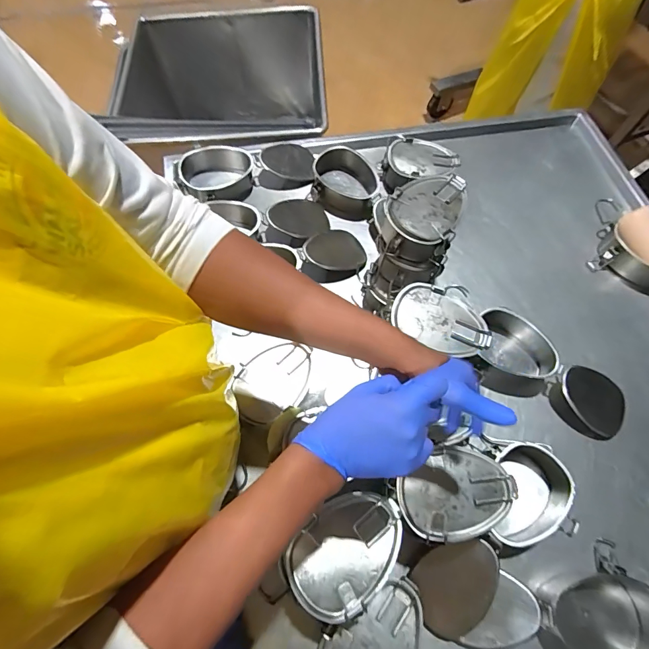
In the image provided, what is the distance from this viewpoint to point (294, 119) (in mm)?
1699

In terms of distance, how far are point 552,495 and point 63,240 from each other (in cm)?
74.3

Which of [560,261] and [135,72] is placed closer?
[560,261]

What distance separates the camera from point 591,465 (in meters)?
0.673

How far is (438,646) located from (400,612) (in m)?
0.104

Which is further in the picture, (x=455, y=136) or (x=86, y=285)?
(x=455, y=136)

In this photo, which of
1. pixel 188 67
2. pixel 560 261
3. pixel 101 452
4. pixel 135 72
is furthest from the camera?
pixel 188 67

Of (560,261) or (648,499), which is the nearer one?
(648,499)

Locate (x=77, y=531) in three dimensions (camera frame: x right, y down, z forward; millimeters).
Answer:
(-134, 113, 208)

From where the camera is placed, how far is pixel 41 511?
18.9 centimetres

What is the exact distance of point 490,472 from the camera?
0.547 meters

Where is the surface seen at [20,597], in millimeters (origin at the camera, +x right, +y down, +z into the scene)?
(-146, 131, 183)

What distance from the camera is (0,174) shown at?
0.623 feet

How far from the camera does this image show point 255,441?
0.640 metres

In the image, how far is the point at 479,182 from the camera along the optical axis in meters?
0.933

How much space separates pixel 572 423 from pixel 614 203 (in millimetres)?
590

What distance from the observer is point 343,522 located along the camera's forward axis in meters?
0.517

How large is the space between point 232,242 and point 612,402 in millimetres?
744

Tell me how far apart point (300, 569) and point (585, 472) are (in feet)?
1.718

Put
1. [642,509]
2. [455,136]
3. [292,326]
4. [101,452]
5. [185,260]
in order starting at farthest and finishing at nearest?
[455,136] → [642,509] → [292,326] → [185,260] → [101,452]

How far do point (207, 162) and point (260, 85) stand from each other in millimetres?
986

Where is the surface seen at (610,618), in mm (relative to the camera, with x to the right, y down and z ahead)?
(434, 446, 579)

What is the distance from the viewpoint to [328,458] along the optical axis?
1.175 feet
